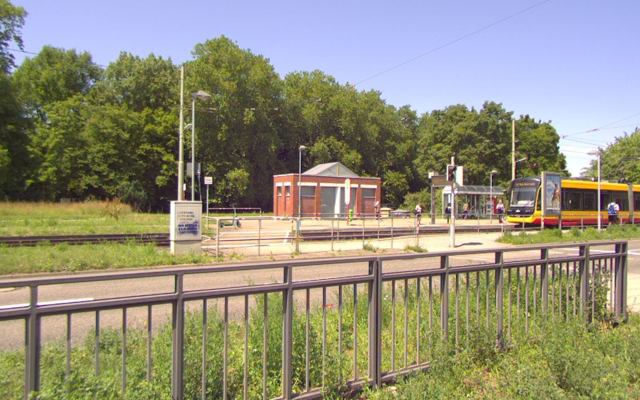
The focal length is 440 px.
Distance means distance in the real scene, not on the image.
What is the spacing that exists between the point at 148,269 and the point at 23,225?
34.5 feet

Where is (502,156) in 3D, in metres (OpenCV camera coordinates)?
(25.07, -5.80, 62.96)

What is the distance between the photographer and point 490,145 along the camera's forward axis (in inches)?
2414

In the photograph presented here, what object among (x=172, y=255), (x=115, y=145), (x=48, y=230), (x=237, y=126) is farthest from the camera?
(x=237, y=126)

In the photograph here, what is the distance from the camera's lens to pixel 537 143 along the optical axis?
6811 cm

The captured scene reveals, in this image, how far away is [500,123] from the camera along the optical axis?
206 feet

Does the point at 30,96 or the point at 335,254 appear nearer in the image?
the point at 335,254

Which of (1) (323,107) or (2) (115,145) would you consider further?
(1) (323,107)

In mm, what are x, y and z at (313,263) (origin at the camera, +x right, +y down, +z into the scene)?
(-200, 1570, 11452)

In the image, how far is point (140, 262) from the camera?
10038mm

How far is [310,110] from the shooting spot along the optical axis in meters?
67.9

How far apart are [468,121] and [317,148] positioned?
21.7 m

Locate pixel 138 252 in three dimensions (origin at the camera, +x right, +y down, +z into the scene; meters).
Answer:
(-4.49, 1.26, 10.65)

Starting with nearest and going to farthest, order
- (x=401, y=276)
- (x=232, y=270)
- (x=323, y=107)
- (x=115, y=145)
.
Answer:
(x=401, y=276), (x=232, y=270), (x=115, y=145), (x=323, y=107)

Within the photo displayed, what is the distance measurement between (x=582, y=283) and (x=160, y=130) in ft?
163

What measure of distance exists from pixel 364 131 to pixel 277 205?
43.7m

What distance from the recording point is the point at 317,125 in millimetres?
74152

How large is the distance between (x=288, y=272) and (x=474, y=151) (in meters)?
57.1

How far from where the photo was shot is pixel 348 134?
71.7 meters

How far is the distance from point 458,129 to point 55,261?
192 ft

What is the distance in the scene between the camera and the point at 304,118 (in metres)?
68.3

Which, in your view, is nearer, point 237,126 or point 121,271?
point 121,271

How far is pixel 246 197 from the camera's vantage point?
185 feet
